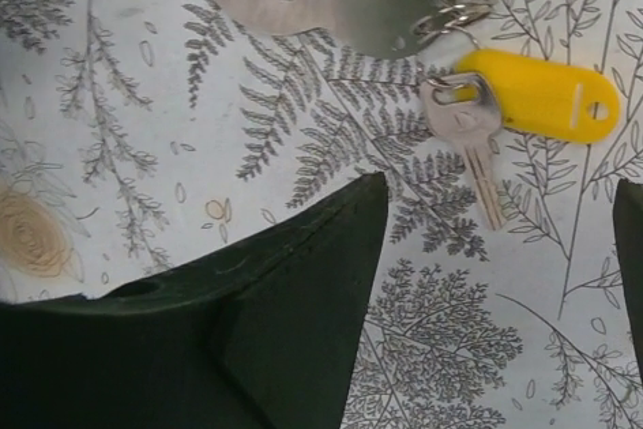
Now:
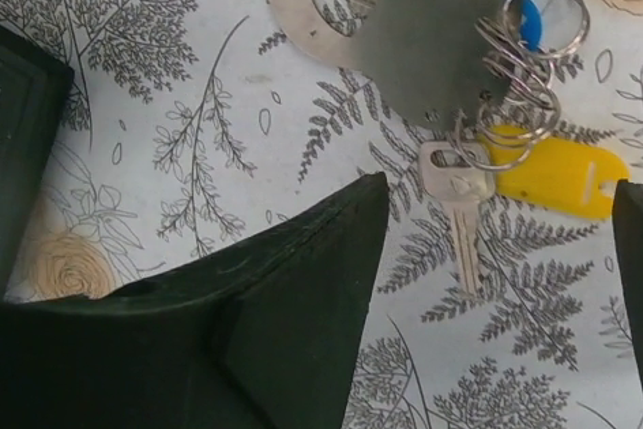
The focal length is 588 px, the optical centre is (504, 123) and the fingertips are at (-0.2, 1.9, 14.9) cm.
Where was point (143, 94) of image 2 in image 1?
[36, 46]
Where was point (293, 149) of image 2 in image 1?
[179, 76]
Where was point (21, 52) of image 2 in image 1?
out of view
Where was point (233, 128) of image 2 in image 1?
[122, 65]
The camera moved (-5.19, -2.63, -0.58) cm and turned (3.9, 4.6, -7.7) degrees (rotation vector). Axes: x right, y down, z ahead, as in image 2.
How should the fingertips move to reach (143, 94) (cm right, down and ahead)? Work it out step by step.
Same point in image 1: (36, 46)
Lens distortion: small
With the camera's turn undone = (36, 46) rotated by (-3.9, -4.6, 7.7) degrees = (-28, 14)
Parallax in x = -28 − 143 = -171 px
Pixels from centre = -28 − 504 = -532 px
Depth = (focal length × move right − pixels from centre × move ahead) ÷ parallax = (588 × (-5.19) − (-532) × (-0.58)) ÷ (-171) = (-3051.72 − 308.56) ÷ (-171) = -3360.28 ÷ (-171) = 19.7 cm
Right of the camera ≈ -12.3 cm
Down from the camera ≈ -1.0 cm
Offset = (right, down, depth) − fingertips = (-12.3, -1.0, 19.7) − (-0.2, 1.9, 14.9) = (-12.1, -2.9, 4.8) cm
If I closed now, would that point be between the fingertips? no
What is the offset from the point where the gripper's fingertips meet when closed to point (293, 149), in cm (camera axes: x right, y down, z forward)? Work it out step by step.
Same point in image 1: (179, 76)
Lens distortion: small
With the camera's turn undone = (179, 76) rotated by (-3.9, -4.6, 7.7) degrees = (124, 67)
Parallax in x = 124 − 293 = -169 px
Pixels from centre = 124 − 504 = -380 px
Depth = (focal length × move right − pixels from centre × move ahead) ÷ parallax = (588 × (-5.19) − (-380) × (-0.58)) ÷ (-169) = (-3051.72 − 220.4) ÷ (-169) = -3272.12 ÷ (-169) = 19.4 cm
Right of the camera = (x − centre x) × depth ÷ focal length = (293 − 504) × 19.4 ÷ 588 = -7.0 cm
Down from the camera = (y − centre y) × depth ÷ focal length = (149 − 123) × 19.4 ÷ 588 = 0.9 cm
Offset = (right, down, depth) − fingertips = (-7.0, 0.9, 19.4) − (-0.2, 1.9, 14.9) = (-6.8, -1.0, 4.5) cm
If I closed now, would that point be between the fingertips? no
